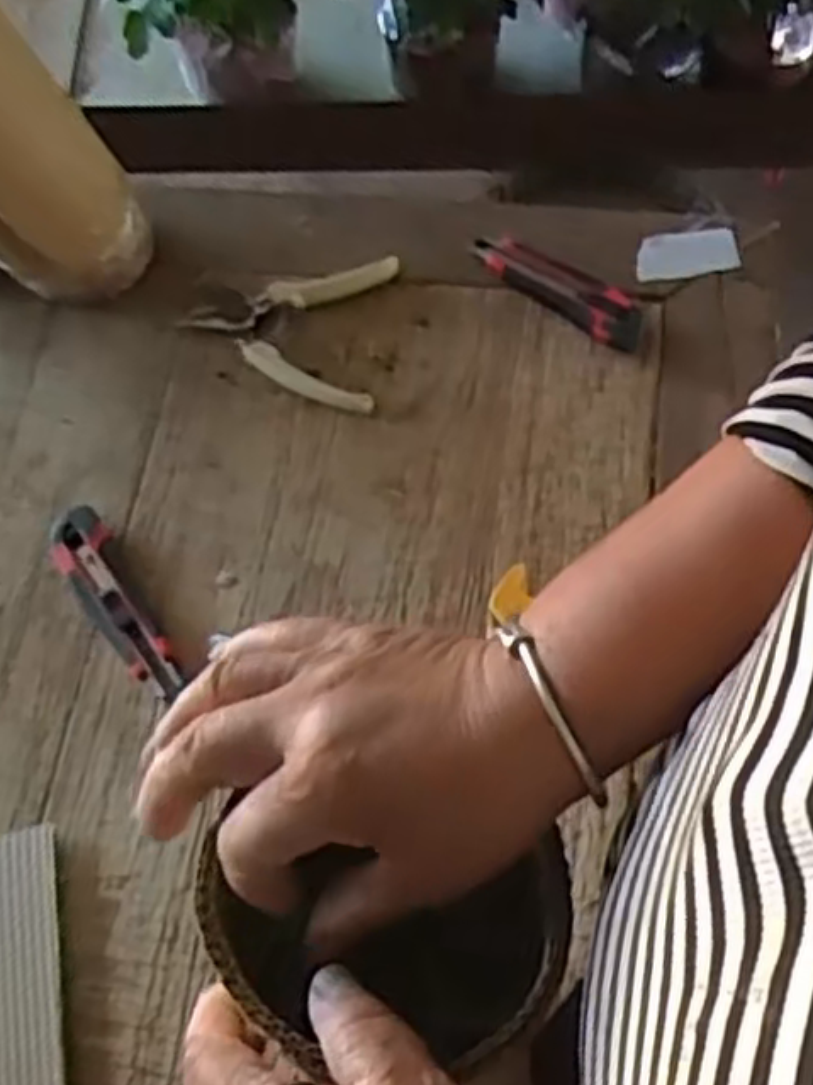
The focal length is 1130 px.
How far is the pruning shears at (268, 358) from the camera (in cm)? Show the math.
Edge pixels: (181, 327), (399, 261)
Physical span across the view ≈ 17.2 cm
Span in the image = √((399 - 181)² + (327 - 261)²) = 228 px
Depth = focal length · physical span / span in the image = 1130 · 17.2 / 228 = 85.2 cm
